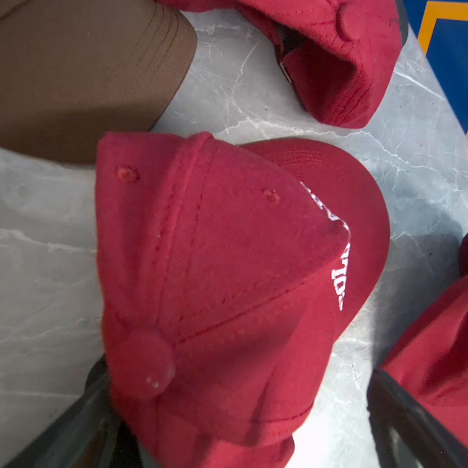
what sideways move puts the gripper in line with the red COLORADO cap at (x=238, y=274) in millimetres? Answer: 3 mm left
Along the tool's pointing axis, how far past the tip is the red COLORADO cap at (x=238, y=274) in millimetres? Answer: 9 mm
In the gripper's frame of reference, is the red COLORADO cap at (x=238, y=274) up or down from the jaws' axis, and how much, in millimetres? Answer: 36 mm up
